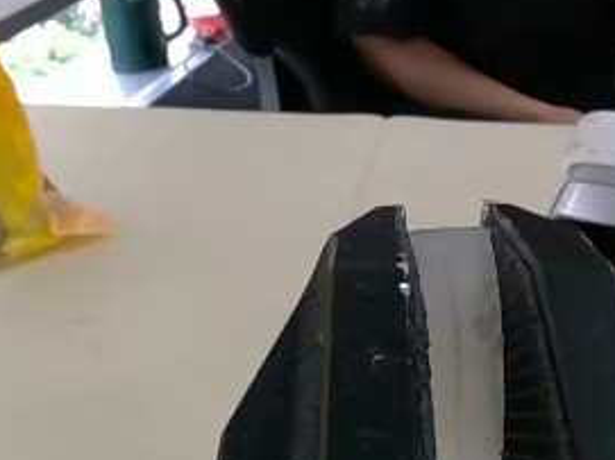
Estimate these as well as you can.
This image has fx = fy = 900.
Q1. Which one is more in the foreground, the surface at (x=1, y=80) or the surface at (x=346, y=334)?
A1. Looks like the surface at (x=346, y=334).

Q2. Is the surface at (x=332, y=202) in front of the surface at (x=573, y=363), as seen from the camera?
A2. nope

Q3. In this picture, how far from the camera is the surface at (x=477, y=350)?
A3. I'd say 87 millimetres.

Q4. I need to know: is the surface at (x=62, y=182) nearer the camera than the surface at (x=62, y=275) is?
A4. nope

